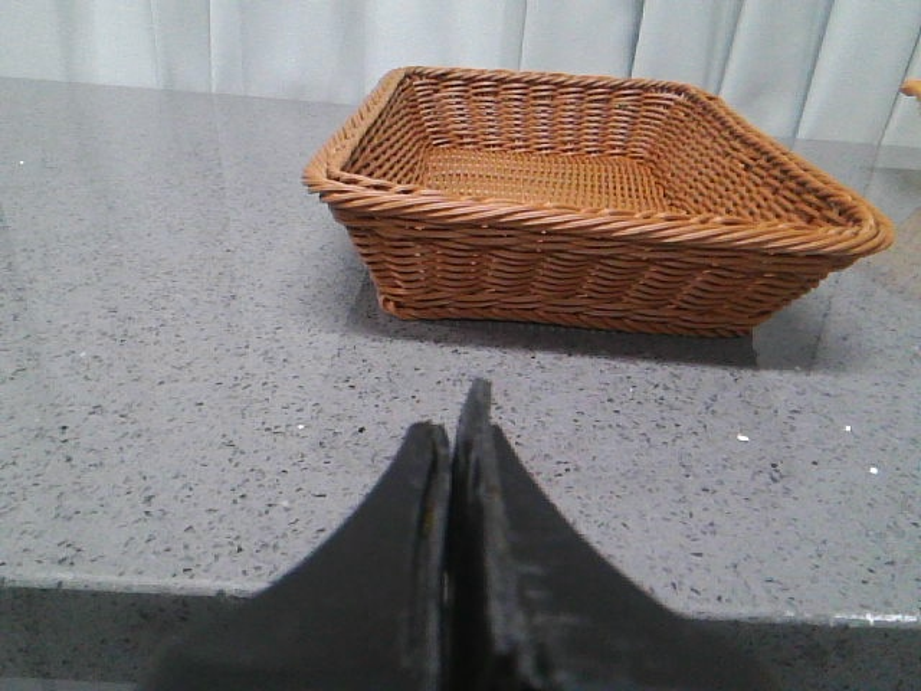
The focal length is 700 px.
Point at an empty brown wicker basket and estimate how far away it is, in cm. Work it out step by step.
Location: (589, 218)
Edges: (306, 186), (888, 219)
Size in the image = √((888 - 306)² + (219 - 186)²) = 583 px
Actual size ≈ 23.5 cm
Distance from the camera = focal length · actual size / size in the image = 700 · 23.5 / 583 = 28.2 cm
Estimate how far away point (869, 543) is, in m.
0.215
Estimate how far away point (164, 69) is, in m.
0.723
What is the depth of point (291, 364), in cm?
28.0
